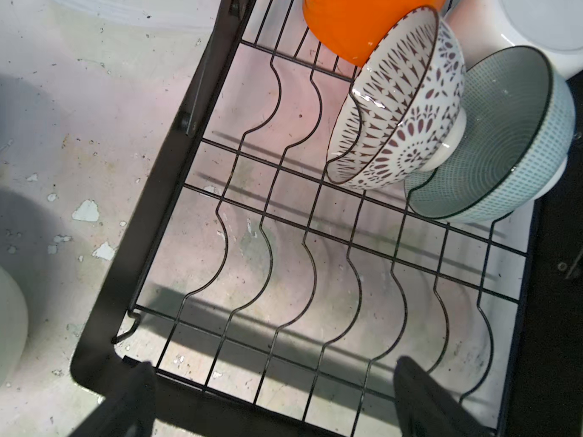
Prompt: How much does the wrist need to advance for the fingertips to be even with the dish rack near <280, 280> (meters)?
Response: 0.122

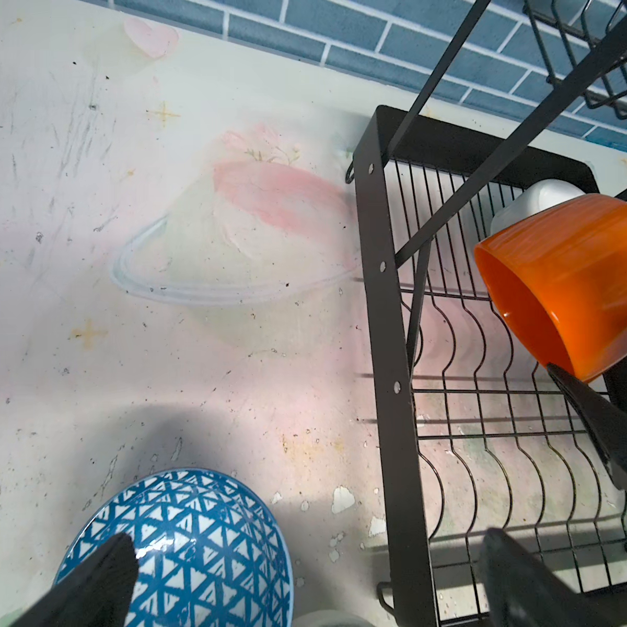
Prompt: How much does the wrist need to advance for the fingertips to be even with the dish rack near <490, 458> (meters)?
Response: 0.181

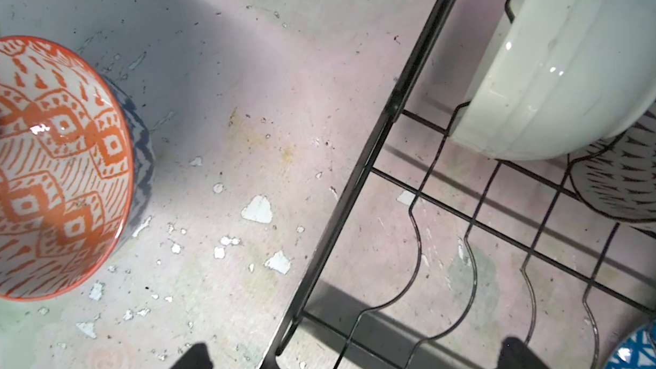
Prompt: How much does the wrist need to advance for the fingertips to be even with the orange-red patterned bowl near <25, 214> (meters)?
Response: 0.103

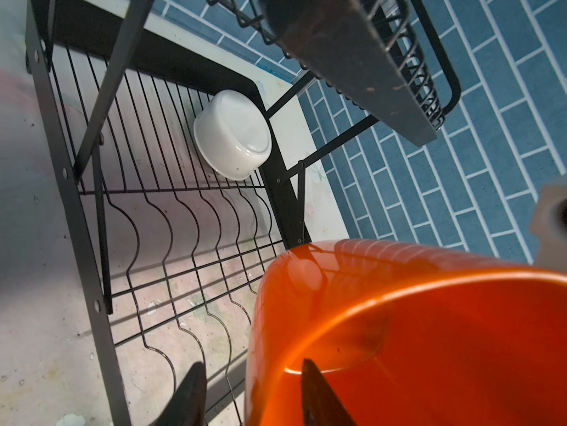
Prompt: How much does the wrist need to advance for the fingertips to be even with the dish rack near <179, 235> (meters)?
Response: 0.183

